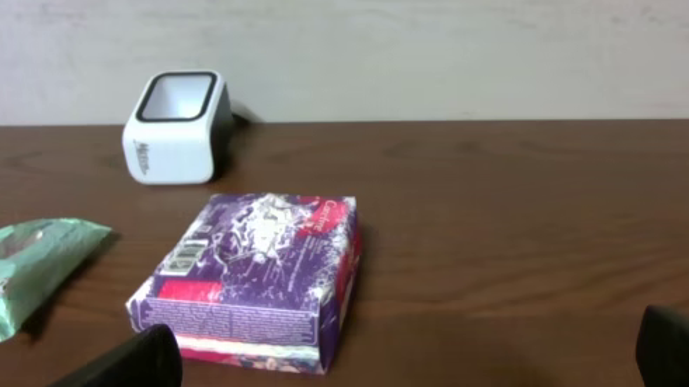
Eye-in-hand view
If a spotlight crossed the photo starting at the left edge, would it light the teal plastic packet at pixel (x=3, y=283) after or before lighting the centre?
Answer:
before
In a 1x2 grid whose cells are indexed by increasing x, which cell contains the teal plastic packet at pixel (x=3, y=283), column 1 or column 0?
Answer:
column 0
